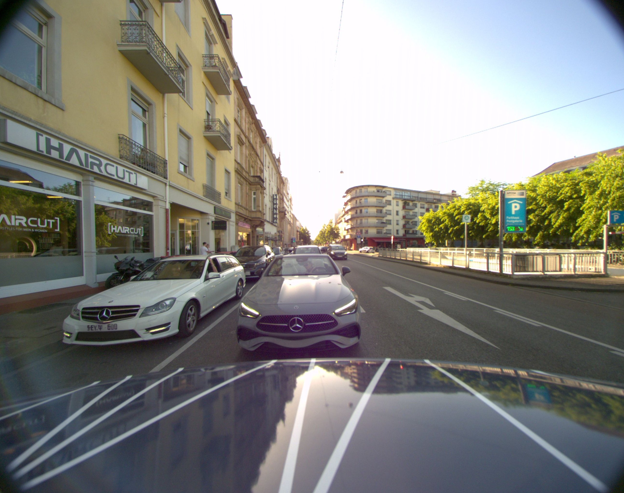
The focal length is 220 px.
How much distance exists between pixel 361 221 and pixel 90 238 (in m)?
59.5

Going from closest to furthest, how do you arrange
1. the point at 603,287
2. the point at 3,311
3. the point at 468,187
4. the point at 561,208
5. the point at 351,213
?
the point at 3,311 < the point at 603,287 < the point at 561,208 < the point at 468,187 < the point at 351,213

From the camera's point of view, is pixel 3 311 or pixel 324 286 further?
pixel 3 311

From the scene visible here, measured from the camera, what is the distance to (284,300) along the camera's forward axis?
3.26m

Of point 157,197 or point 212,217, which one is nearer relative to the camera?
point 157,197

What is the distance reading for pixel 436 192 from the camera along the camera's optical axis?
77.0 metres

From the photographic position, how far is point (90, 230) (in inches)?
265

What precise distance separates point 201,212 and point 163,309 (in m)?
11.1

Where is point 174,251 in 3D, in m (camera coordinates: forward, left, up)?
(13.43, 8.31, -0.30)

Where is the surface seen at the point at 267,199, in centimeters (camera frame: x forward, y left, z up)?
(3290, 662, 703)

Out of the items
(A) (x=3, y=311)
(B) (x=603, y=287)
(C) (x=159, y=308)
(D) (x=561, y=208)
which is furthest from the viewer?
(D) (x=561, y=208)

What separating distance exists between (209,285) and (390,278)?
28.3 feet

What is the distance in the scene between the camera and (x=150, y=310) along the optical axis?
11.4 feet

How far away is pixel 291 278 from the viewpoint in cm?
531

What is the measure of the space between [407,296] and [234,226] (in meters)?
15.7

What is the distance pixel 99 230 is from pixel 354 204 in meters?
52.9

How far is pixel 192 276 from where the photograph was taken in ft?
21.2

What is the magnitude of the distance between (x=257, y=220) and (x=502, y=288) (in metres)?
20.6

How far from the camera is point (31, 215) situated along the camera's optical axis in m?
9.47

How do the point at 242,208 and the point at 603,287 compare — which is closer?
the point at 603,287

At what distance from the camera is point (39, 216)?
9.72 m

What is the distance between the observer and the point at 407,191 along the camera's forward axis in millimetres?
66198

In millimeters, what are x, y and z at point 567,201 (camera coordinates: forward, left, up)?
(17365, -20254, 3545)
